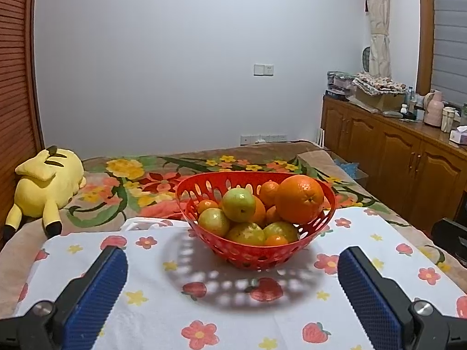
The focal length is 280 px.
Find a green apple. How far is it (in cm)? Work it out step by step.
Position in the image: (247, 233)
Edge pixels: (229, 231), (264, 235)
Span in the image = sqrt((264 - 229)^2 + (235 - 231)^2) = 35 px
Physical span: about 5.1 cm
Depth = focal length * physical span / span in the image = 280 * 5.1 / 35 = 40.8 cm
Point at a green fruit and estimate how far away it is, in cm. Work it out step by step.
Position in the image: (239, 202)
Edge pixels: (226, 192), (251, 217)
Span in the image = sqrt((251 - 226)^2 + (217 - 192)^2) = 35 px
Physical span: about 5.1 cm
Depth = focal length * physical span / span in the image = 280 * 5.1 / 35 = 40.8 cm
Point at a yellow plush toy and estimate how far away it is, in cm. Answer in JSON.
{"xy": [53, 177], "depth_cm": 88.7}
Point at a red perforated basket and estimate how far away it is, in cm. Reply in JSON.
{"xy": [208, 186], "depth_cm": 50.7}
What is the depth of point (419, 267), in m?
0.392
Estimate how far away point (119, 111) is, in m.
2.051
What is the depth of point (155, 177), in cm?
129.9
